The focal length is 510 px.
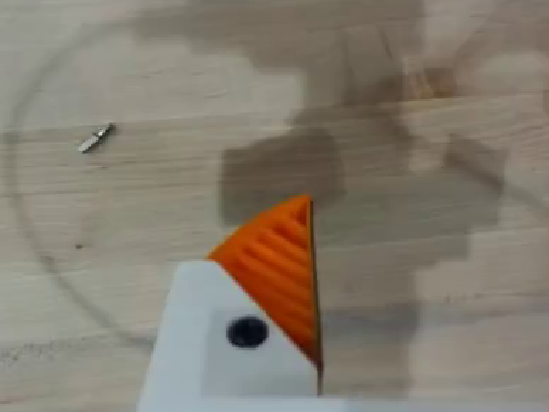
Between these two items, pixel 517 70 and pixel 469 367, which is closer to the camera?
pixel 517 70

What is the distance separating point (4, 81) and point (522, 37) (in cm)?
31.1

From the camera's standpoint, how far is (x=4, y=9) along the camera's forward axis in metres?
0.306

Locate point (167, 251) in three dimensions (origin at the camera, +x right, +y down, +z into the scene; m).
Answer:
(-0.069, 0.030, 0.343)

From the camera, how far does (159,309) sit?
13.86 inches

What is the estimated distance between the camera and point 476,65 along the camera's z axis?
1.034 feet

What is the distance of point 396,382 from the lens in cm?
36.7

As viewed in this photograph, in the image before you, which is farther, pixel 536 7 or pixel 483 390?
pixel 483 390

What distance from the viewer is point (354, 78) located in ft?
1.040

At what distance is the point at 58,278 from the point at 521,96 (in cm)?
32.0

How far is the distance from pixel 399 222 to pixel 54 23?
9.47 inches

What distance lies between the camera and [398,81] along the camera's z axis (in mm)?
317

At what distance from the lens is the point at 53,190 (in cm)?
33.2

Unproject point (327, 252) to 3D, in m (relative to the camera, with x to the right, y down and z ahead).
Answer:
(0.036, 0.032, 0.344)

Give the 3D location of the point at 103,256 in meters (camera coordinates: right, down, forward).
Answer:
(-0.110, 0.033, 0.343)

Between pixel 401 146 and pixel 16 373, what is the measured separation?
300 mm

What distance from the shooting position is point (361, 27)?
31.0 centimetres

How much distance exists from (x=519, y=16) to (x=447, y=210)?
0.415 feet

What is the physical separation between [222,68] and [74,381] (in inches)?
9.28

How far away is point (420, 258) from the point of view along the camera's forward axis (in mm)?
345
